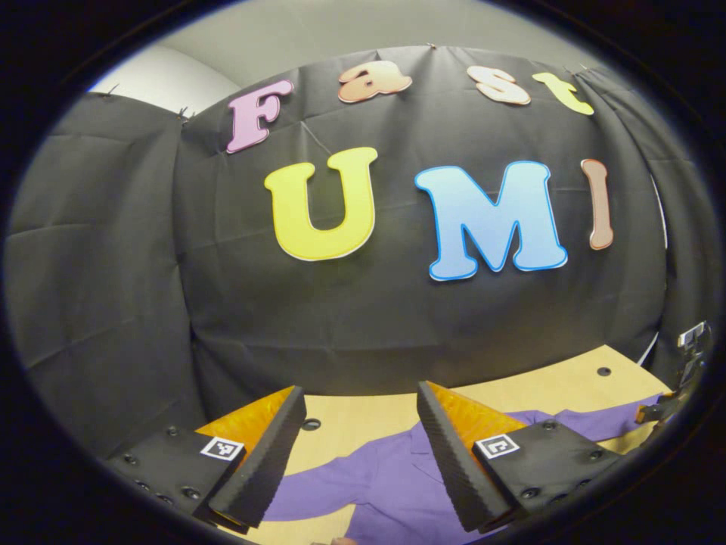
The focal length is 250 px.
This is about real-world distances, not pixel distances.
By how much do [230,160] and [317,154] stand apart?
0.405 metres

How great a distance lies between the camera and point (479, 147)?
0.595 metres

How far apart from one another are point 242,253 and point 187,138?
892 mm

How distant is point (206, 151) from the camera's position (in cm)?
80.2

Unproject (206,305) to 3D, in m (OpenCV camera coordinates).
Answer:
(-0.621, 0.146, 0.793)

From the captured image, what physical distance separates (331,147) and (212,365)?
3.490 ft

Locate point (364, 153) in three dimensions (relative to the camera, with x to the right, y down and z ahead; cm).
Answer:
(0.6, -42.9, 67.3)

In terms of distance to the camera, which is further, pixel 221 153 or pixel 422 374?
pixel 221 153

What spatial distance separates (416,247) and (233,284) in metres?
0.627

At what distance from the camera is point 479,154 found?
0.597 metres

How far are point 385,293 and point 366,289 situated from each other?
0.053 meters

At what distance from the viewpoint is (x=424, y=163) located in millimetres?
630

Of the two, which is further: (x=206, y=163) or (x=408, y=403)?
(x=206, y=163)

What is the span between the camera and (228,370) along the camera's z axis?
2.554 ft

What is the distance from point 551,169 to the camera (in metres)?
0.544

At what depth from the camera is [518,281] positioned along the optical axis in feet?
1.883

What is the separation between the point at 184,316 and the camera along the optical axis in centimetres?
81.1

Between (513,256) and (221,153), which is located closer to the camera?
(513,256)

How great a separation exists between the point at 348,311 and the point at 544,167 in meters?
0.831

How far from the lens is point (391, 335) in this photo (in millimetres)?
641

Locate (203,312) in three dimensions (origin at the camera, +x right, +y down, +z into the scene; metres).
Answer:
(-0.638, 0.179, 0.795)
